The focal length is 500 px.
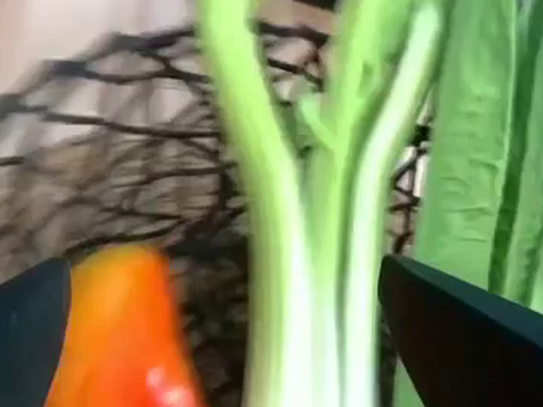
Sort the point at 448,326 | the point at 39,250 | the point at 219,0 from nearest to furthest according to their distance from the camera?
the point at 448,326 → the point at 219,0 → the point at 39,250

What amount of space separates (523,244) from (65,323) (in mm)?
151

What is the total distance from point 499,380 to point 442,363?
0.045 ft

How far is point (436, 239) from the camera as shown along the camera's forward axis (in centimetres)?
18.1

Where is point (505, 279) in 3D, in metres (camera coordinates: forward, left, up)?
(0.180, -0.077, -0.025)

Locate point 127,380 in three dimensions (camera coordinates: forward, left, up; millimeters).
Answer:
(180, 54, -66)

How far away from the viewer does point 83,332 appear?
7.16 inches

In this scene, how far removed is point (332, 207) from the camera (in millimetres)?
180

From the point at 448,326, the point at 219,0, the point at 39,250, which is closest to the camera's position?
the point at 448,326

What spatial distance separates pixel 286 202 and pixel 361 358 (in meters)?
0.062

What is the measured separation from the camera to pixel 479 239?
18.0 centimetres

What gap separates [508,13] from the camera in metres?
0.178

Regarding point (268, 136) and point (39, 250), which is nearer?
point (268, 136)

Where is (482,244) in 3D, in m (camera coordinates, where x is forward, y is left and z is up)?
(0.180, -0.070, -0.014)

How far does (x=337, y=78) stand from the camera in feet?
0.586

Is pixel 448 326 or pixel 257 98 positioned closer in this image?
pixel 448 326

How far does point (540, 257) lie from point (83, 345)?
163 millimetres

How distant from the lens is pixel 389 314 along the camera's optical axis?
0.110 m

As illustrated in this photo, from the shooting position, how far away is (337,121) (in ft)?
0.585

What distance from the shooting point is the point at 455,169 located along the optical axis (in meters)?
0.180

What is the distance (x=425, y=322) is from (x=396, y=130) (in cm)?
9.9

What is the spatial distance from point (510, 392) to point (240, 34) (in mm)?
126

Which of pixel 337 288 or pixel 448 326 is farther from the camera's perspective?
pixel 337 288
